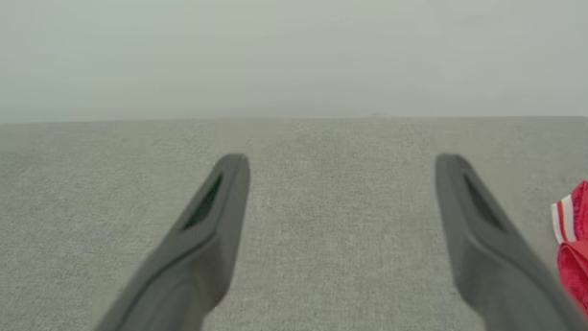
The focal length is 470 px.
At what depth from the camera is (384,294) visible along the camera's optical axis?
0.303 metres

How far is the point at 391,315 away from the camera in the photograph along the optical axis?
291 millimetres

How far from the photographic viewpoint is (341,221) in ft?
1.199

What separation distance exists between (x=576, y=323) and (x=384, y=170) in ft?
1.173

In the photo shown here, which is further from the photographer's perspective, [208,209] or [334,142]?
[334,142]

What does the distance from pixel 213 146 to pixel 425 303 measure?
281 mm

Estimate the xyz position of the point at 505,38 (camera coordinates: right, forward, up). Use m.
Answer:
(0.296, 0.627, 0.178)

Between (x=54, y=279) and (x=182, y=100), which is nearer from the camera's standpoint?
(x=54, y=279)

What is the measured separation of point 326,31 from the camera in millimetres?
661

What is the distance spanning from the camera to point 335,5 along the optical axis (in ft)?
2.101

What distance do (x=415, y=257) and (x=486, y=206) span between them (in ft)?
0.817

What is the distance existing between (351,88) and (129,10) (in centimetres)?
34.3

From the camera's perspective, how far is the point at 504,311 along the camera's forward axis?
0.074 meters

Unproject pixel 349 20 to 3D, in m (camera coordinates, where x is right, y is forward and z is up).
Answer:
(0.079, 0.649, 0.204)

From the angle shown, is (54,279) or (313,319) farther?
(54,279)

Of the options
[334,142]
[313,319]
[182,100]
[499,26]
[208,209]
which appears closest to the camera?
[208,209]

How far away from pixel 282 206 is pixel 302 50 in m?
0.358

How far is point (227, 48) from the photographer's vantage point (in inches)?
27.47

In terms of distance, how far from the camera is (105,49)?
729 mm

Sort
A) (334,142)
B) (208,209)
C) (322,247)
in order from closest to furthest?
(208,209)
(322,247)
(334,142)

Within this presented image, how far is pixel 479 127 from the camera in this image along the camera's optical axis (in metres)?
0.490

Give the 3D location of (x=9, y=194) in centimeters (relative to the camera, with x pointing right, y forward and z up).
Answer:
(-25.8, 45.0, -2.6)

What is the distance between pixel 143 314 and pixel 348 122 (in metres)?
0.463
